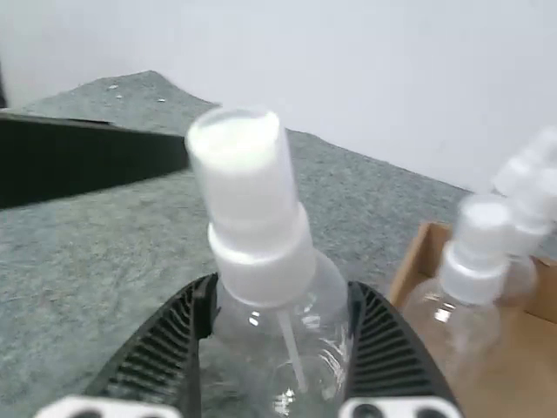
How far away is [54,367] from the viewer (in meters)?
0.23

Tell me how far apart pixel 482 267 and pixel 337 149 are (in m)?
0.34

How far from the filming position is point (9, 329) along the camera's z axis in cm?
24.7

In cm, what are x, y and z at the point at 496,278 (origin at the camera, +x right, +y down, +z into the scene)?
(7.3, 2.4, 13.8)

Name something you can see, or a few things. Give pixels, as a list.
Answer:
- clear bottle (271, 323)

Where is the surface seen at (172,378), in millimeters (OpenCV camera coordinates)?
(-25, 36, 86)

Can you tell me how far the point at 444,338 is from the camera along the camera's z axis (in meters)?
0.17

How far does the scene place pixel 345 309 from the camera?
0.12 meters

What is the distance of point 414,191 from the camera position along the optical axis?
39.6 centimetres

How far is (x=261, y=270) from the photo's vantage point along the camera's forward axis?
10.4 cm

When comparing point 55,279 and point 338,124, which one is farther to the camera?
point 338,124

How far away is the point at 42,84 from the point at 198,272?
2.306ft

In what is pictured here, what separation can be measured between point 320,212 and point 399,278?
13.3 cm

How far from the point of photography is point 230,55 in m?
0.53

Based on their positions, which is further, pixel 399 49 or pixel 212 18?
pixel 212 18

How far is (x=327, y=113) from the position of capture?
1.612 ft

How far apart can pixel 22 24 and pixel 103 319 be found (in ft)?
2.29

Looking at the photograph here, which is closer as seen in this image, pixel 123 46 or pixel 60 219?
pixel 60 219
